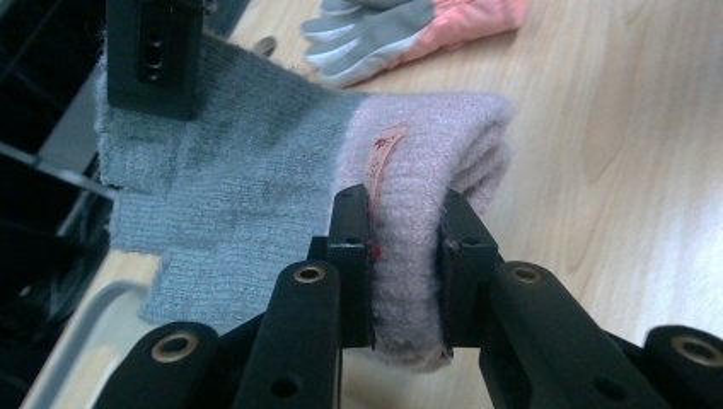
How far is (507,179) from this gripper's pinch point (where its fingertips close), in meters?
0.169

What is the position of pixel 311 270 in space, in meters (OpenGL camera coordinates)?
(-0.010, -0.013, -0.074)

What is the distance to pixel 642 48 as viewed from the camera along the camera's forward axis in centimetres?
24.7

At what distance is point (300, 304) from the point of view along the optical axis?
0.209ft

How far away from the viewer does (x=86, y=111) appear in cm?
134.9

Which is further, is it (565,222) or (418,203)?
(565,222)

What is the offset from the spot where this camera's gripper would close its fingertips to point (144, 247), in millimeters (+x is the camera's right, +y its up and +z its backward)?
(-98, -11, -36)

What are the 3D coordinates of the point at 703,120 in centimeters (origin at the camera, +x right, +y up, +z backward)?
(20.0, 4.9, -21.3)

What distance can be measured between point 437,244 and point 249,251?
74 millimetres

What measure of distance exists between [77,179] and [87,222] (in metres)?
0.352

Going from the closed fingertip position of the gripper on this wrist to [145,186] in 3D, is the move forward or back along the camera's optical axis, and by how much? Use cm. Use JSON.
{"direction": "forward", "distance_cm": 2.5}

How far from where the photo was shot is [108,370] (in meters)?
0.285

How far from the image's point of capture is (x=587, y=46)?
265mm

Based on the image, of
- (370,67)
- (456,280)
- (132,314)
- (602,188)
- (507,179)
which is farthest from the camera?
(370,67)

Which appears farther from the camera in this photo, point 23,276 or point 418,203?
point 23,276

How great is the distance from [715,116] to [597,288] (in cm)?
12.2

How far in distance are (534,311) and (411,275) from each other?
0.030m

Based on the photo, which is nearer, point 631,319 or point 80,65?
point 631,319

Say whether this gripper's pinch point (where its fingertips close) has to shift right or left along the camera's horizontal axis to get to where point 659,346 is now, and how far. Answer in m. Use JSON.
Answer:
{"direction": "right", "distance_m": 0.036}

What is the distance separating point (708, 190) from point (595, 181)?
2.04 inches

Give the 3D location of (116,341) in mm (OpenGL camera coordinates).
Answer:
(-187, -106, -282)

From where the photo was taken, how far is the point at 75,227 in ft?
5.274

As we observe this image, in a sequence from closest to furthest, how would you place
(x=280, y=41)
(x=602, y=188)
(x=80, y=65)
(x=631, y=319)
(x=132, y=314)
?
(x=631, y=319) < (x=602, y=188) < (x=132, y=314) < (x=280, y=41) < (x=80, y=65)

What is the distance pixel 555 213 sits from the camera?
0.755 feet

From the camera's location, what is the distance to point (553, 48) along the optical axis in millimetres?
278

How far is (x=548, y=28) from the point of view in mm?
287
